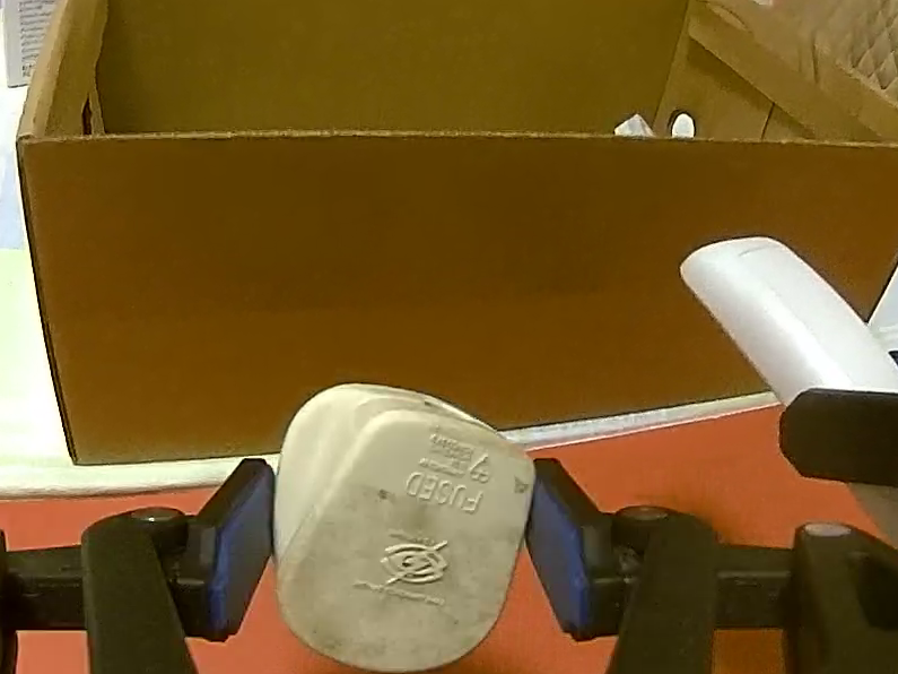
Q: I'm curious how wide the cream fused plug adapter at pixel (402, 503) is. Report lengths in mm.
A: My estimate is 42 mm.
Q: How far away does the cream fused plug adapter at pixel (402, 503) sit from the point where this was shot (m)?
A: Somewhere near 0.135 m.
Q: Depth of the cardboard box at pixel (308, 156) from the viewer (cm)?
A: Close to 21.6 cm.
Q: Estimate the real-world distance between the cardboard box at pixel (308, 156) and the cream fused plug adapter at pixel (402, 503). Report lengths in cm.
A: About 10.8 cm.
